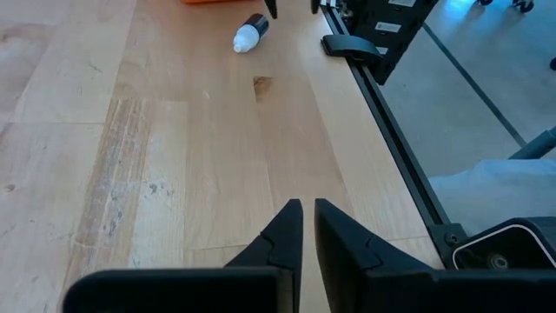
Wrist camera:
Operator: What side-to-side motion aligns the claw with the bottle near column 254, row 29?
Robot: Left by 3.2 centimeters
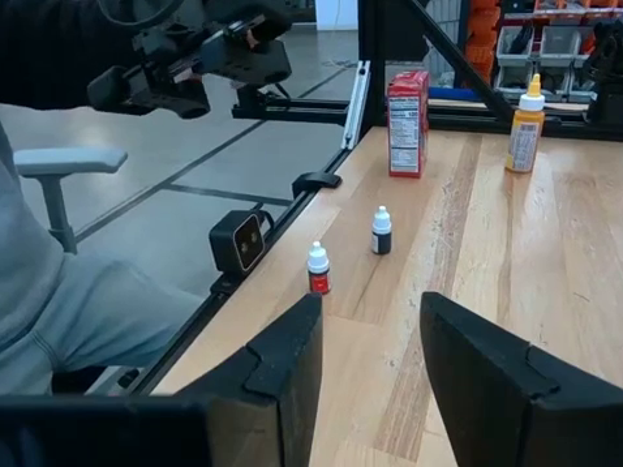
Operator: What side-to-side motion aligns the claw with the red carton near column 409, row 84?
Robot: Right by 8.5 centimeters
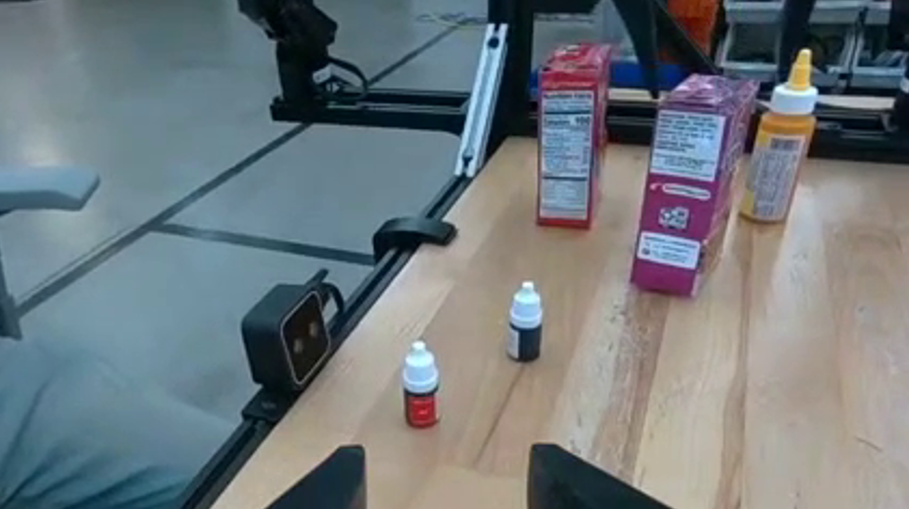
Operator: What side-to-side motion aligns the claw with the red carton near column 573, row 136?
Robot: Right by 13.1 centimeters
